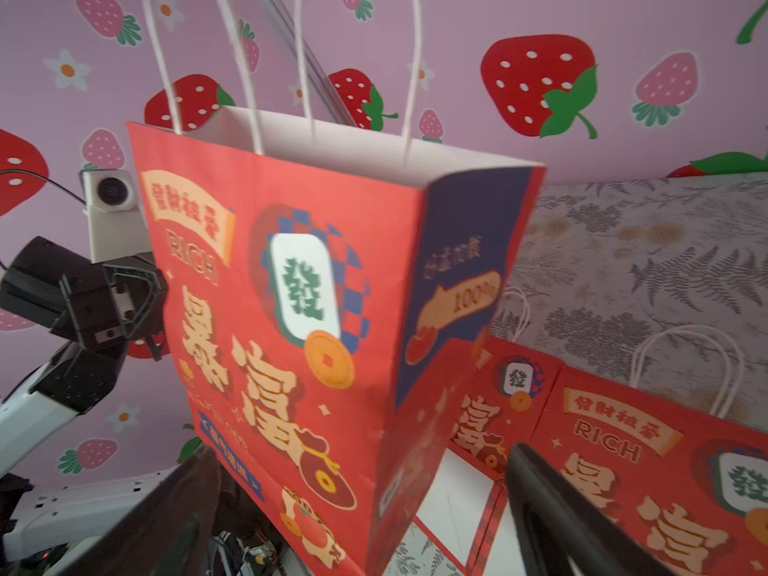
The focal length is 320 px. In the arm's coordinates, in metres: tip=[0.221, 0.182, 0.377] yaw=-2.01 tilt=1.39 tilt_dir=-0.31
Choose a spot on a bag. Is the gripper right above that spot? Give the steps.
Bag: pixel (305, 323)
Going straight down, the gripper lands: below the image
Offset right in the image ≈ -0.018 m
Offset up in the image ≈ 0.051 m
Image right, in the arm's axes = (cos(yaw), sin(yaw)) = (cos(-2.01), sin(-2.01)) = (-0.425, -0.905)
Image up, in the arm's axes = (-sin(yaw), cos(yaw)) = (0.905, -0.425)
Move = offset right × image right + offset up × image up = -0.018 × (-0.425, -0.905) + 0.051 × (0.905, -0.425) = (0.054, -0.005) m
Goal = tip + move = (0.221, 0.182) + (0.054, -0.005) = (0.275, 0.177) m
Distance to move = √(0.054² + (-0.005)²) = 0.054 m
Lined up (within 0.02 m)? 0.054 ≥ 0.02, so no
